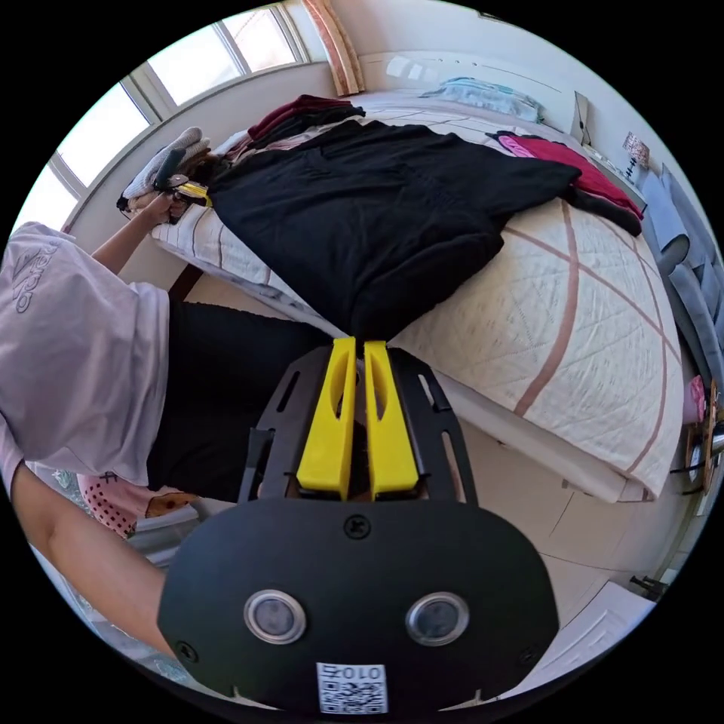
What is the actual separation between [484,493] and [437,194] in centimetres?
73.0

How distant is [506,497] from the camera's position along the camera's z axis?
1.629 feet

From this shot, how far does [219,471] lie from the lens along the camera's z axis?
20.7 cm

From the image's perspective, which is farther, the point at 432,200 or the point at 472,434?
the point at 472,434

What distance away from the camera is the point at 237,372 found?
0.833 ft

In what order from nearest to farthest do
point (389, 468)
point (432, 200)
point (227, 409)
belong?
1. point (389, 468)
2. point (432, 200)
3. point (227, 409)

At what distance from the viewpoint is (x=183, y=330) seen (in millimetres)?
257

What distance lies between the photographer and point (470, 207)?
0.511 feet

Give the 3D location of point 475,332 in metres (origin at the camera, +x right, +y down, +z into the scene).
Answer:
(0.091, -0.028, 0.152)

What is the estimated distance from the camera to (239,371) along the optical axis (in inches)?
9.98

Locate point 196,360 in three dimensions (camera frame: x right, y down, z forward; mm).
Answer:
(-244, -12, 253)

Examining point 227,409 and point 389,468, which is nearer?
point 389,468

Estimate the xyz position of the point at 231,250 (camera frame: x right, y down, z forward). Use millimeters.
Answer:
(-223, -202, 284)

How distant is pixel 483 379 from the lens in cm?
16.0

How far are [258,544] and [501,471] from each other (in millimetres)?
725

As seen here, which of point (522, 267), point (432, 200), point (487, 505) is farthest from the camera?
point (487, 505)

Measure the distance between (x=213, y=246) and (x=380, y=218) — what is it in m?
0.35

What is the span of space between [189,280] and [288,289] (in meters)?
1.41

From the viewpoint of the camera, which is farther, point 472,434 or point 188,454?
point 472,434

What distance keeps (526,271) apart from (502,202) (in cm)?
8.5

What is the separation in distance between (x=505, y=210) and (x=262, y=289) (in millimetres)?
338

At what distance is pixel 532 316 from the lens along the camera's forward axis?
12.9cm

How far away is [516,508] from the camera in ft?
1.56
